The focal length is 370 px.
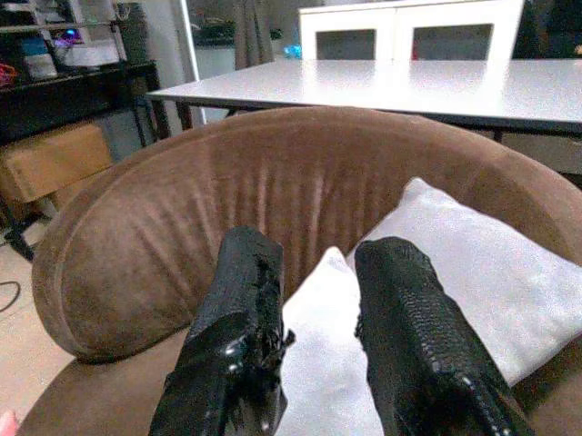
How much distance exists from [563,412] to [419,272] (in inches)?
15.46

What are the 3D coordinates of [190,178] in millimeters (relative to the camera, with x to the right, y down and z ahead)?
(-184, -66, 670)

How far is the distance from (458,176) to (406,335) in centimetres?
52.0

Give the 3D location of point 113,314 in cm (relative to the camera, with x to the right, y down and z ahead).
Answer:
(-30.0, 16.8, 61.9)

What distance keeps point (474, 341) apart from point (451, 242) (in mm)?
358

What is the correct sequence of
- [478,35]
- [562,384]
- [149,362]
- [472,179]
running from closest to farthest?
[562,384] < [472,179] < [149,362] < [478,35]

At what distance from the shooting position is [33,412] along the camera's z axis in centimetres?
59.0

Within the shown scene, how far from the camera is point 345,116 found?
0.65 metres

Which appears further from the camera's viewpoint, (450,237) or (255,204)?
(255,204)

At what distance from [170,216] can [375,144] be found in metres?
0.37

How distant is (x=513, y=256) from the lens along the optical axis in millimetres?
356

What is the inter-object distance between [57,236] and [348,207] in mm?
477

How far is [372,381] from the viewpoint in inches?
3.03

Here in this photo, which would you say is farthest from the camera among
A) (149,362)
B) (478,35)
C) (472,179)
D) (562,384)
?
(478,35)

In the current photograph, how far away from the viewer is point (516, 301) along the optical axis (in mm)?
328

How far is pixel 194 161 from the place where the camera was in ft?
2.22

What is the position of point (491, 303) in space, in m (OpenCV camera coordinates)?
(0.182, 0.081, 0.337)

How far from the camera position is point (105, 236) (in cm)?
61.0

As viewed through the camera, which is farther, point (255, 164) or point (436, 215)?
point (255, 164)

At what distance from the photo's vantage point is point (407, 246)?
3.49 inches

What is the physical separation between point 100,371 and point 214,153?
1.396 feet

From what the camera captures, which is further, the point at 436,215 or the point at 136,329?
the point at 136,329

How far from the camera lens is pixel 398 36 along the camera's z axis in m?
1.21
